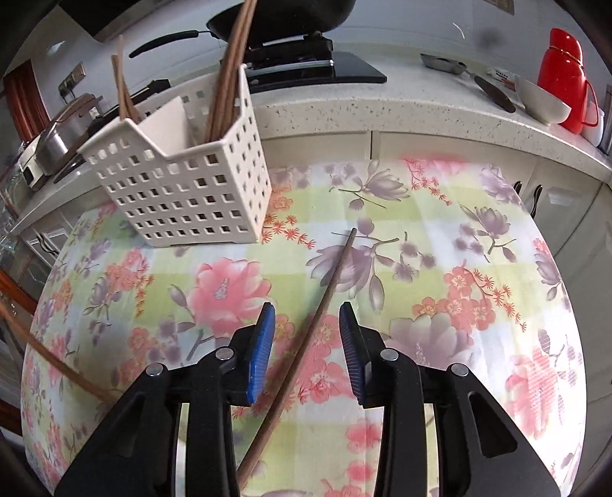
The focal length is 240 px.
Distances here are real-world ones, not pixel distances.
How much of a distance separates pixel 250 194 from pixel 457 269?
189mm

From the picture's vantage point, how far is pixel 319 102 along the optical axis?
19.5 cm

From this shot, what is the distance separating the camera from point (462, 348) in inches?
5.36

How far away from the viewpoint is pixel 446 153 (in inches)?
9.67

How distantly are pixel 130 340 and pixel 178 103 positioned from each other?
0.751 ft

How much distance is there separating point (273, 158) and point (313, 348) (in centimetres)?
21.8

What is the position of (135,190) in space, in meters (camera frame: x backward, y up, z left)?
(-0.162, 0.055, 0.152)

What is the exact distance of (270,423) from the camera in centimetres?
12.1

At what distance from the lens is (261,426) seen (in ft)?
0.400

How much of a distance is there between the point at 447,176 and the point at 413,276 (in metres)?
0.163

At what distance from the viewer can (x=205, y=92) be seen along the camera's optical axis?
6.37 inches

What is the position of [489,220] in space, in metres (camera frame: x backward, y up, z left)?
(-0.203, 0.036, -0.202)

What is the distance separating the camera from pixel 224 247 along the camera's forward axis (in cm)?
22.1

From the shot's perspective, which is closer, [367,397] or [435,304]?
[367,397]

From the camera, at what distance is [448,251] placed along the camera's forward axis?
188 mm

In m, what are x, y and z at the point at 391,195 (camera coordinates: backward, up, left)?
(-0.238, 0.061, -0.090)

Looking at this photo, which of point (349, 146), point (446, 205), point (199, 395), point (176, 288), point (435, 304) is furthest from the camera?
point (349, 146)

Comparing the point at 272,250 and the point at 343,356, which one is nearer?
the point at 343,356

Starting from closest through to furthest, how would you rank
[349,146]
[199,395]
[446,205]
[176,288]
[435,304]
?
1. [199,395]
2. [435,304]
3. [176,288]
4. [446,205]
5. [349,146]

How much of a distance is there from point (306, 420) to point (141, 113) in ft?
1.018

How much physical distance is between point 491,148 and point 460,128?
8.5 cm

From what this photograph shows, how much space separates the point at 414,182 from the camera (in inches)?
9.77

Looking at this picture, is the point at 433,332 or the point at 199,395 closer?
the point at 199,395
